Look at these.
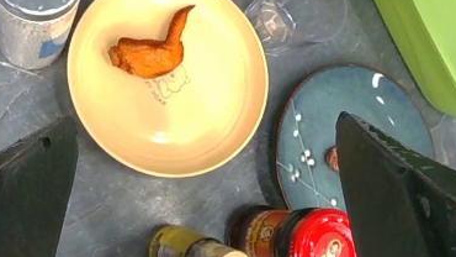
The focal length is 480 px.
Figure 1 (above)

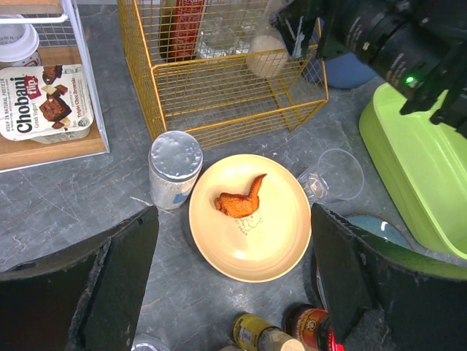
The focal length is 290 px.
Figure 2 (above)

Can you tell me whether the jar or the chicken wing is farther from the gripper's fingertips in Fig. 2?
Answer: chicken wing
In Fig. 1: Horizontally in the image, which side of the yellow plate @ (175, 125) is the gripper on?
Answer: right
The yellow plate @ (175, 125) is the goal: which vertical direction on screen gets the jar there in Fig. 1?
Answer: up
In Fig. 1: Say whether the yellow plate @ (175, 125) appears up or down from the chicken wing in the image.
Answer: down
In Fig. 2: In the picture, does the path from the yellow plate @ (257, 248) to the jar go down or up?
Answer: up
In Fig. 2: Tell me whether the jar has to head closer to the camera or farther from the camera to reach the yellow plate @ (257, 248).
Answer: farther
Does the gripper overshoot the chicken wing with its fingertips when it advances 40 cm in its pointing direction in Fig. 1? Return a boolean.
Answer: True
